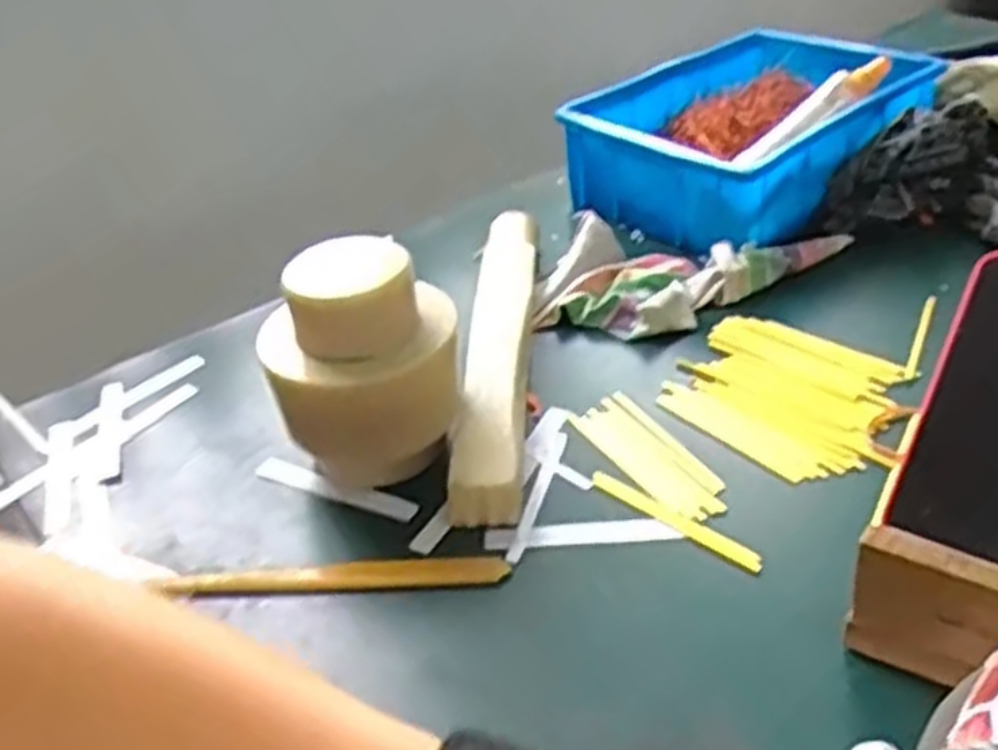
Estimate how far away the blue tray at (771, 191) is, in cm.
89.4
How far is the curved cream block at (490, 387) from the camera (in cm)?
70.0
